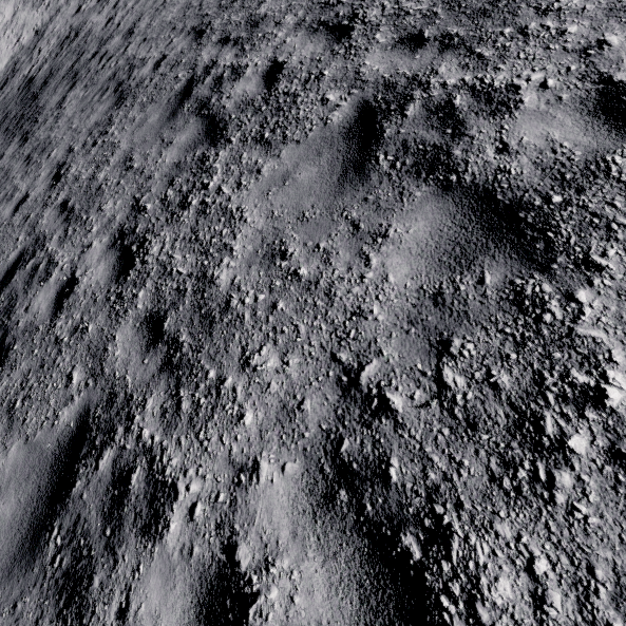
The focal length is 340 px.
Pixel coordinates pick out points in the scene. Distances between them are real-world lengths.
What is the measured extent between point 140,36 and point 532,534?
12.3m

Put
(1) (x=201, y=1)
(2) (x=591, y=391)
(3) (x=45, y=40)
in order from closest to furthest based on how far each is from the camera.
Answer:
1. (2) (x=591, y=391)
2. (1) (x=201, y=1)
3. (3) (x=45, y=40)

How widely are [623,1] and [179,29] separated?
8.42 meters

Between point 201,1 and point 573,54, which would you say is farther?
point 201,1

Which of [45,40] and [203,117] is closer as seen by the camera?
[203,117]

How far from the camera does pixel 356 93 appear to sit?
3.68m

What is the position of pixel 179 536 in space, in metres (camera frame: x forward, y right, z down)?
(2.23, -0.87, 1.46)

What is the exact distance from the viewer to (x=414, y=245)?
249cm

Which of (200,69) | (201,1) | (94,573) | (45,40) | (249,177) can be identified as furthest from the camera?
(45,40)

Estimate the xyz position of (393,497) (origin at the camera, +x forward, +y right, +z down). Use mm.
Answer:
(1836, 433, 994)

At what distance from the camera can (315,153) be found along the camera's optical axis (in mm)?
3493

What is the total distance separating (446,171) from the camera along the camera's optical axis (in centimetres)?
268

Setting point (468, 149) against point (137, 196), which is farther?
point (137, 196)

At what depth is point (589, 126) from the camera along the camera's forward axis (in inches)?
92.3

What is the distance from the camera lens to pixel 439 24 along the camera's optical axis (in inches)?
142

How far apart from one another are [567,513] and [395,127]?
314cm

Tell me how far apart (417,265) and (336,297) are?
2.07 feet

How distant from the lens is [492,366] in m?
1.92

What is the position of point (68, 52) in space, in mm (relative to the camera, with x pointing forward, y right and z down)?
(11755, -8620, -9191)

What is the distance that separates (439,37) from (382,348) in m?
3.49

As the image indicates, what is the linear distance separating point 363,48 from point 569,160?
3005mm

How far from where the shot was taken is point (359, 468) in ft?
6.47

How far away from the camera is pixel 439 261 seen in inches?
92.6
